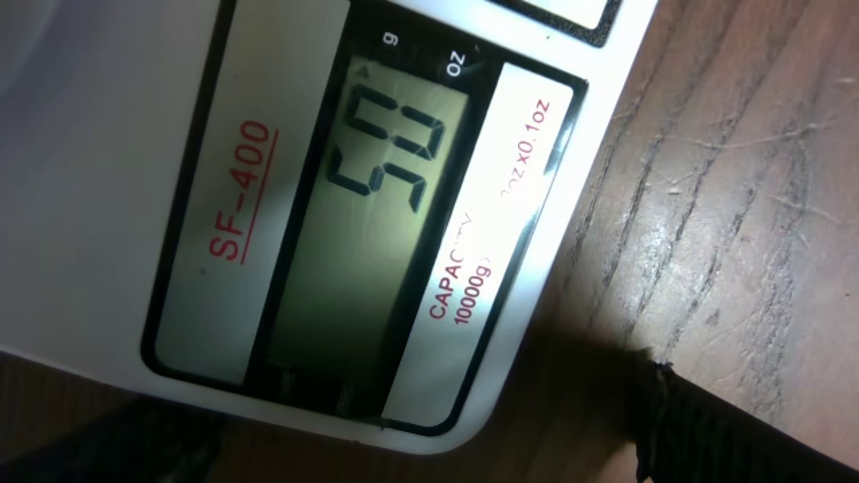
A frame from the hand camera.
**Question:** from the fingertips, is the scale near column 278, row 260 under 20 millimetres away
Reply YES or NO.
**Answer:** NO.

**Question:** up or down, gripper frame, gripper line to the display near column 397, row 113, how far
Use mm.
**Answer:** up 60

**Question:** Depth reading at the display near column 397, row 113 (mm)? Just the number.
**Answer:** 70

**Question:** How far is the display near column 397, row 113 displaced sideways from the gripper fingers (mm)?
**Answer:** left 4

